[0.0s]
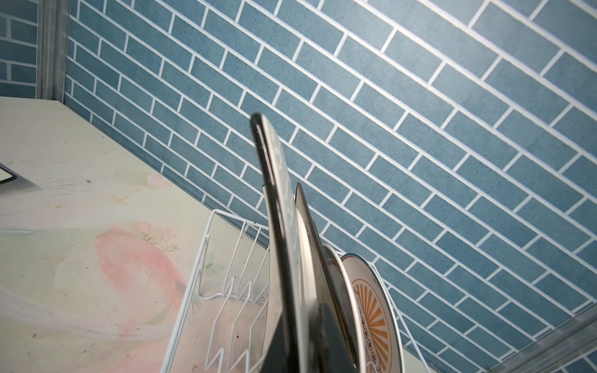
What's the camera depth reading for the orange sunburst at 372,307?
0.281 m
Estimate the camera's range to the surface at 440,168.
0.382 m
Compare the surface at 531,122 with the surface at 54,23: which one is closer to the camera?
The surface at 531,122
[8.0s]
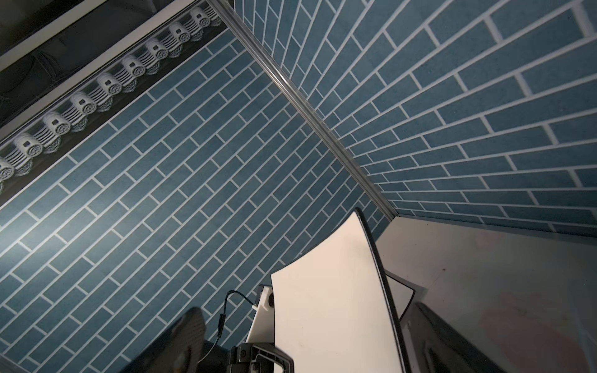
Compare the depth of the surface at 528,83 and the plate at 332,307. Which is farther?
The surface at 528,83
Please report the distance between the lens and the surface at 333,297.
0.179 m
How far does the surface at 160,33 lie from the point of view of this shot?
0.626 m
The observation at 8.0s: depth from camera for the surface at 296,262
0.244 m
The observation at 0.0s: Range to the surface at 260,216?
0.497 m
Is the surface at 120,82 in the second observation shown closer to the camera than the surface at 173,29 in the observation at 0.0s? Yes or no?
No
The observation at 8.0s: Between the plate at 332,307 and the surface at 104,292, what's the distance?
0.720 m
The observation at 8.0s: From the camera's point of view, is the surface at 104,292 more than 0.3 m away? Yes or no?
Yes
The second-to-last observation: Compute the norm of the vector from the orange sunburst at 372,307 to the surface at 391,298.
0.242 m
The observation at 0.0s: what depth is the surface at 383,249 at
0.449 m
